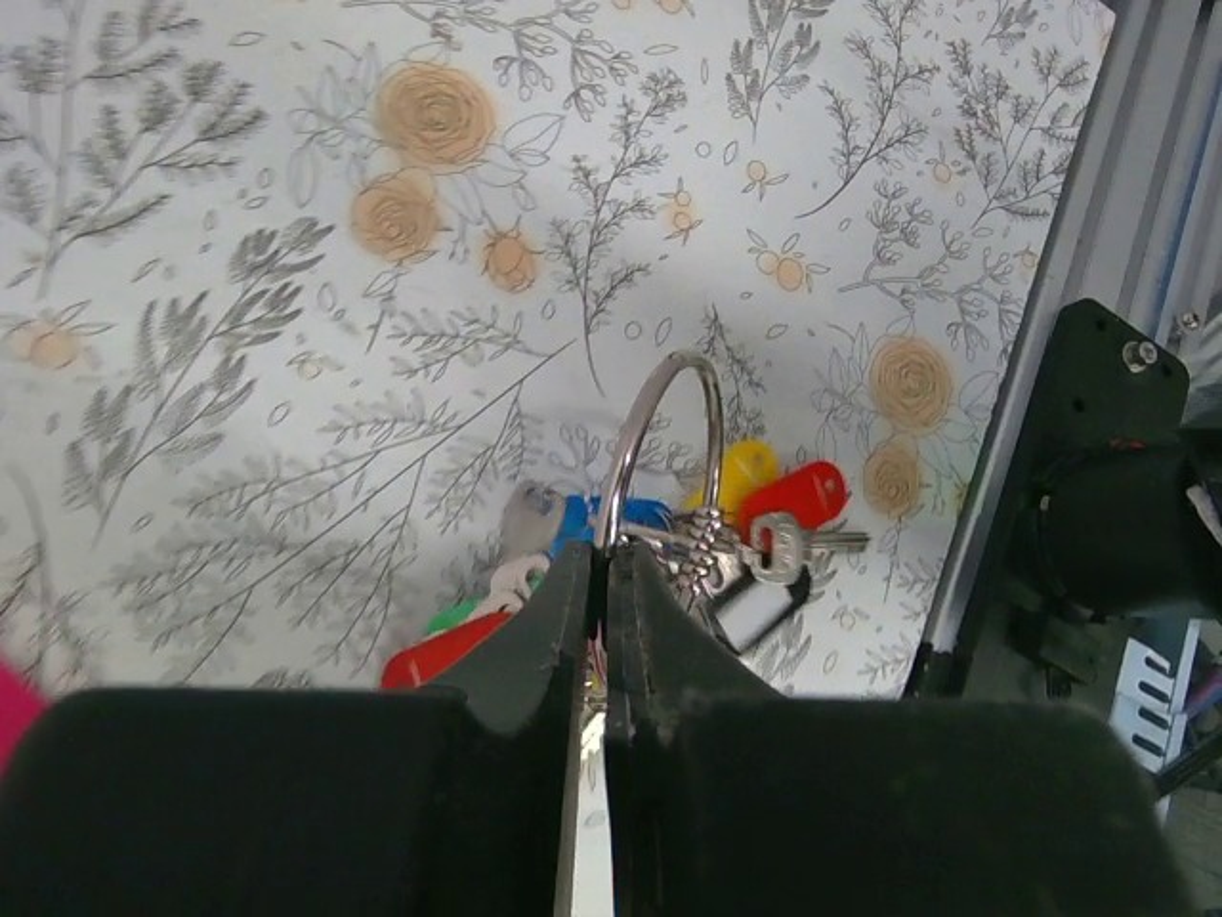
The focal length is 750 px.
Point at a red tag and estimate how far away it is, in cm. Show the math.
Pixel: (812, 495)
Opposite edges: (778, 480), (801, 524)
Size in pixels = √((801 - 778)² + (524 - 480)²) = 50 px
True size ≈ 1.7 cm
Distance from the camera = focal length · true size / size in pixels = 750 · 1.7 / 50 = 25.5 cm
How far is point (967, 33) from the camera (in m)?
0.33
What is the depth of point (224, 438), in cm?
21.7
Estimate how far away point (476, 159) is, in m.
0.25
